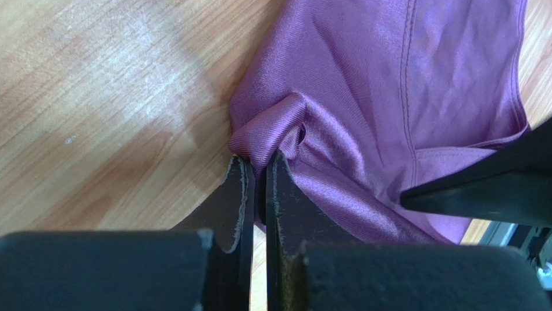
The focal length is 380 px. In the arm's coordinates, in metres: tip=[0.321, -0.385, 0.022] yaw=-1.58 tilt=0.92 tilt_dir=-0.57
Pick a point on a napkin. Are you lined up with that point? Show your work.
Napkin: at (402, 49)
Spot straight below the gripper: (248, 156)
Offset right in the picture ≈ 0.098 m
Offset up in the picture ≈ 0.047 m
Picture right, in the arm's axes = (cos(yaw), sin(yaw)) = (cos(-1.58), sin(-1.58)) = (-0.009, -1.000)
Picture up, in the arm's axes = (-sin(yaw), cos(yaw)) = (1.000, -0.009)
Move = offset right × picture right + offset up × picture up = 0.098 × (-0.009, -1.000) + 0.047 × (1.000, -0.009) = (0.046, -0.098) m
New position = tip + move = (0.321, -0.385) + (0.046, -0.098) = (0.367, -0.483) m
Distance to move = √(0.046² + (-0.098)²) = 0.108 m
Lined up (within 0.02 m)? 0.108 ≥ 0.02, so no
